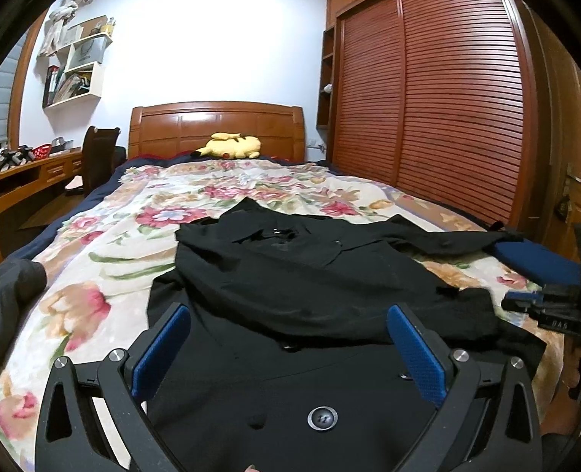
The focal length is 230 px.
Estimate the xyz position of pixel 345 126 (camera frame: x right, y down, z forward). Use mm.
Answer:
(390, -779, 1513)

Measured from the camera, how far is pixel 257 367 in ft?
0.665

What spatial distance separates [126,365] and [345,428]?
0.166 meters

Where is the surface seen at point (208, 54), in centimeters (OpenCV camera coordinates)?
(-67.0, -150.4, 142.4)

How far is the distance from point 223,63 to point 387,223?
1878 millimetres

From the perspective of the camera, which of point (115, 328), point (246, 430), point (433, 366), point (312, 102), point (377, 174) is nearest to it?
point (433, 366)

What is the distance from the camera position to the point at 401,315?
0.097 m

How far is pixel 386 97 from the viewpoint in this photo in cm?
108.4

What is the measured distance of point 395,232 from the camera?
49.2cm

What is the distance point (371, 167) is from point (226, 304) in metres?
1.297

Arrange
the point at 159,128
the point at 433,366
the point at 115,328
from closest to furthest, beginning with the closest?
the point at 433,366 < the point at 115,328 < the point at 159,128

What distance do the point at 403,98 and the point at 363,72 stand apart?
17.28 inches

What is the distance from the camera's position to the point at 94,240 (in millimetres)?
409

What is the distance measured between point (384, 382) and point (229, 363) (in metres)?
0.149

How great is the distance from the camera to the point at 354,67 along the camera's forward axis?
128.0cm

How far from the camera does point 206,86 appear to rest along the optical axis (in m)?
1.541

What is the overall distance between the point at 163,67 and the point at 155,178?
110.3 cm

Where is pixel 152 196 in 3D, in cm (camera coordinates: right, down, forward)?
(-51.5, -15.1, 76.1)

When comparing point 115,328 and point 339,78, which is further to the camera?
point 339,78

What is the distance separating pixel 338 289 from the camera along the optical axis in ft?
1.063

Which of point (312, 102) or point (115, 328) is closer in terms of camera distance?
point (115, 328)

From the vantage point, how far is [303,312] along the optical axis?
0.876 ft
